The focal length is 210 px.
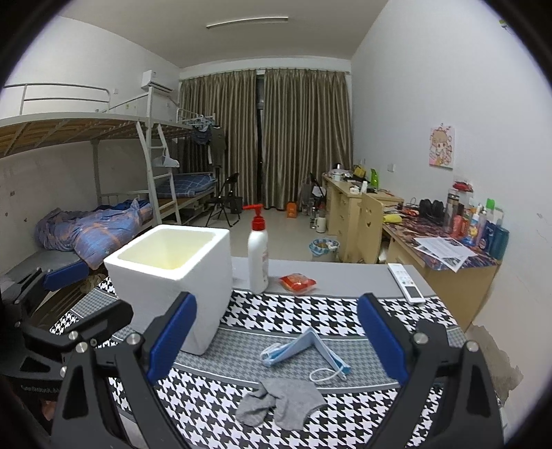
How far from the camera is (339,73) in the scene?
9.418ft

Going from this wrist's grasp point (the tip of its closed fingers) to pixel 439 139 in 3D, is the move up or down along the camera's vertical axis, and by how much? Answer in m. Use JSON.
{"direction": "up", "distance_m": 0.707}

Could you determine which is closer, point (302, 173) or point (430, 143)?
point (430, 143)

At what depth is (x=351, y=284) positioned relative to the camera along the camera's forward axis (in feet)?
1.618

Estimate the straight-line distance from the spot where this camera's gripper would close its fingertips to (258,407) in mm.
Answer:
188

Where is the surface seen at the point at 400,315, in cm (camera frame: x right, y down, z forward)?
(26.4, 17.0, 37.3)

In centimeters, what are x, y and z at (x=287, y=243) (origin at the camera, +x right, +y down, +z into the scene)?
(12.6, 9.5, 249.8)

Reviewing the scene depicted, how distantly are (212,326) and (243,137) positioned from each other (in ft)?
12.097

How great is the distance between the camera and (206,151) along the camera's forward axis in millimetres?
3552

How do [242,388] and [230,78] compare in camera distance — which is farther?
[230,78]

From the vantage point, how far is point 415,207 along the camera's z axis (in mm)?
1226

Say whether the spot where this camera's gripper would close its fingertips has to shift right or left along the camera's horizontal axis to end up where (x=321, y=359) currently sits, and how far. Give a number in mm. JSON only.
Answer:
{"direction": "right", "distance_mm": 71}

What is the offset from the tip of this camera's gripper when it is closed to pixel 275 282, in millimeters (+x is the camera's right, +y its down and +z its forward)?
(-4, 75, 375)

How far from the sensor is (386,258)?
97.1cm

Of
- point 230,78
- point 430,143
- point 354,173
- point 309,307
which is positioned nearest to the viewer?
point 309,307

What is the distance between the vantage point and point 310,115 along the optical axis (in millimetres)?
3222

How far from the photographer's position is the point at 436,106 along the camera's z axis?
96.7 cm

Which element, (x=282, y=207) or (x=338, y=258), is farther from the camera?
(x=282, y=207)

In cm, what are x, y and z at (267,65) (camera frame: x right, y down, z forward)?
(-16.3, -308.2, 293.4)

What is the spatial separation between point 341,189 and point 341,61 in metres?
2.914

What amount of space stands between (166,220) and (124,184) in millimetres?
931

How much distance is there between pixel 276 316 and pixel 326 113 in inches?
145.98

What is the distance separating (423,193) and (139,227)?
7.470 ft

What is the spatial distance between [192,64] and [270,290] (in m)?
4.587

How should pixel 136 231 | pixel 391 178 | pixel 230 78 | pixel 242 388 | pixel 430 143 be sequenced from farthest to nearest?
pixel 230 78
pixel 391 178
pixel 136 231
pixel 430 143
pixel 242 388

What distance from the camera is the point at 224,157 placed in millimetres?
3595

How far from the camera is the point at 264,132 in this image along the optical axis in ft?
11.170
